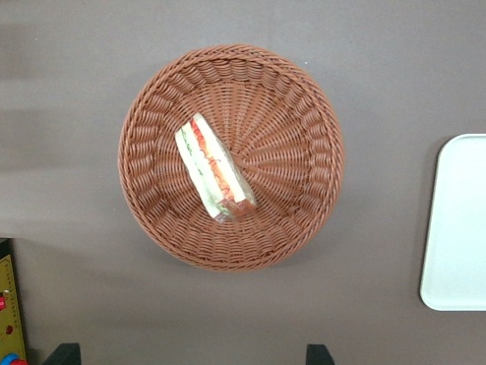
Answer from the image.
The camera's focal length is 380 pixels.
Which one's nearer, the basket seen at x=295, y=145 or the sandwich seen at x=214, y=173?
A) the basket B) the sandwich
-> B) the sandwich
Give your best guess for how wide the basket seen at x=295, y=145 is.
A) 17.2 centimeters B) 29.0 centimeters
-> B) 29.0 centimeters
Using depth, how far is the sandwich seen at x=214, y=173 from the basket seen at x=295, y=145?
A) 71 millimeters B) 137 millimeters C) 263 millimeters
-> B) 137 millimeters
